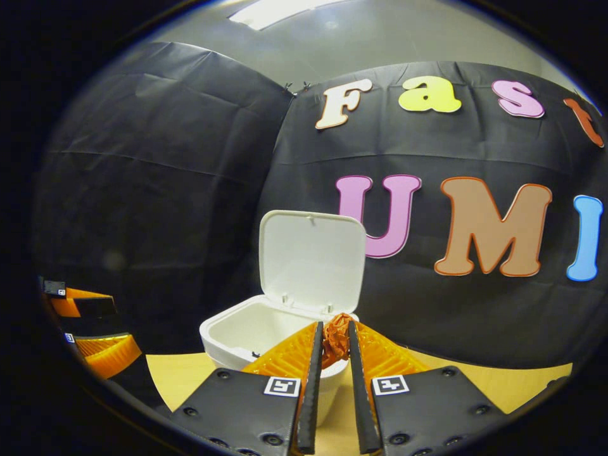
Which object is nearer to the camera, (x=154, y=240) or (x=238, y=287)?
(x=154, y=240)

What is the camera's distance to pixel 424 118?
0.551m

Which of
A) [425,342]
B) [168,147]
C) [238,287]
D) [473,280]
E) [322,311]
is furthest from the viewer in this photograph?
[238,287]

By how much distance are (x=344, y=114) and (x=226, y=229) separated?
819mm

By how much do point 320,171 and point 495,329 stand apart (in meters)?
0.949

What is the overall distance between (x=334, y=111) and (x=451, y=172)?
64.1 centimetres

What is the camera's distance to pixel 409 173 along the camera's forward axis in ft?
1.922

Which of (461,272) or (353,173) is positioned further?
(353,173)

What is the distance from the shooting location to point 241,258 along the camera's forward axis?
1041 mm

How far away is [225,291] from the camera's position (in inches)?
38.40

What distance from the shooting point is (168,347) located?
0.777 meters

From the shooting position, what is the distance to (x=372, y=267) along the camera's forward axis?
67.8 cm

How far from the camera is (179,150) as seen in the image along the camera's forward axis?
2.561ft

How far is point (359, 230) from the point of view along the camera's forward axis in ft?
1.143

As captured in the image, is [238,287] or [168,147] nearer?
[168,147]

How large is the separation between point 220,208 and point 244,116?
55.7 centimetres

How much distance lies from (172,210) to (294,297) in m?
0.780

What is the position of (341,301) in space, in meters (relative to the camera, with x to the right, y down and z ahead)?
(0.069, 0.156, 0.365)

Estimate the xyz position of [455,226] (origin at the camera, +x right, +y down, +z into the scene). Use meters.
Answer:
(0.434, -0.017, 0.491)

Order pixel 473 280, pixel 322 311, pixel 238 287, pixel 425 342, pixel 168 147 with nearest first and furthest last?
1. pixel 322 311
2. pixel 473 280
3. pixel 425 342
4. pixel 168 147
5. pixel 238 287

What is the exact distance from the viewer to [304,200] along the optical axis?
0.882m

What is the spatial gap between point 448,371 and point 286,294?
1.258 ft

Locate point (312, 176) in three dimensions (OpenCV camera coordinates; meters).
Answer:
(0.033, -0.252, 0.869)
